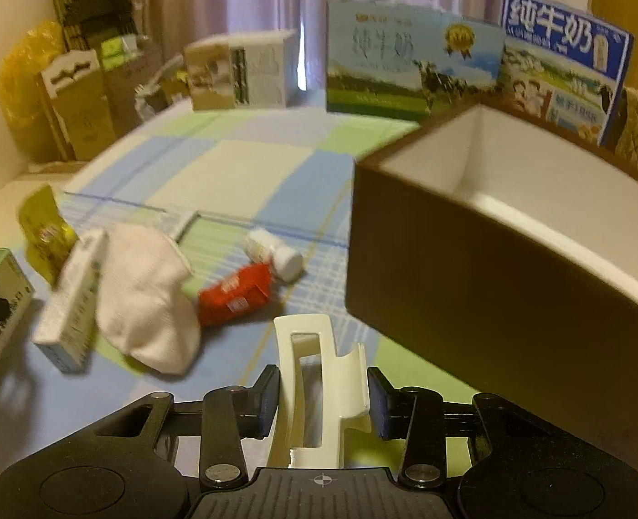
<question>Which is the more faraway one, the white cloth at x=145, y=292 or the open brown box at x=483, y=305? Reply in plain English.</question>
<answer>Depth comparison of the white cloth at x=145, y=292 and the open brown box at x=483, y=305: the farther is the white cloth.</answer>
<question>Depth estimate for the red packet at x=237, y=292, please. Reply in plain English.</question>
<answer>Looking through the camera, the red packet at x=237, y=292 is about 22.6 cm away.</answer>
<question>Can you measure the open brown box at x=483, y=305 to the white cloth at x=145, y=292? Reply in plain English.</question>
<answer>The real-world distance between the open brown box at x=483, y=305 and the white cloth at x=145, y=292 is approximately 19.5 cm.</answer>
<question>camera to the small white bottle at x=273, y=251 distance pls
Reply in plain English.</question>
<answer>In this image, the depth of the small white bottle at x=273, y=251 is roughly 26.3 cm.</answer>
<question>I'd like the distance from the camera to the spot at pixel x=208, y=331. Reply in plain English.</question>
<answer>Looking through the camera, the spot at pixel x=208, y=331 is about 23.4 cm away.</answer>
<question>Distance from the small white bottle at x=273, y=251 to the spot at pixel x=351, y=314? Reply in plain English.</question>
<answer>The distance separating the spot at pixel x=351, y=314 and the small white bottle at x=273, y=251 is roughly 7.6 cm.</answer>
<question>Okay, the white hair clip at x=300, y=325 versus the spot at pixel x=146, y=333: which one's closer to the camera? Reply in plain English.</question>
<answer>Depth-wise, of the white hair clip at x=300, y=325 and the spot at pixel x=146, y=333, the nearer is the white hair clip at x=300, y=325.</answer>
